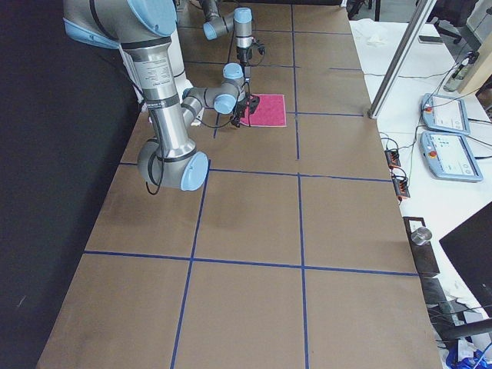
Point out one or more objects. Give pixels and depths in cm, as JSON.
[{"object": "black rectangular tray", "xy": [426, 262], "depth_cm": 105.8}, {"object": "black office chair", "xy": [457, 14], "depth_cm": 297.6}, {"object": "black smartphone", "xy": [425, 38], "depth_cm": 206.5}, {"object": "aluminium frame post", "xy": [420, 18], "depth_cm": 102.5}, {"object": "small steel cup", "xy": [421, 236], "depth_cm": 109.7}, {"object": "crumpled white tissue", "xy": [376, 42], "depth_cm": 203.8}]
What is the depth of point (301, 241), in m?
1.06
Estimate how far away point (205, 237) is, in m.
1.07
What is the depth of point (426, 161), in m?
1.39
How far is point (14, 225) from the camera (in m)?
0.81
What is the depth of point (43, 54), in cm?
85.7
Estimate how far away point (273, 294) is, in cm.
95.5
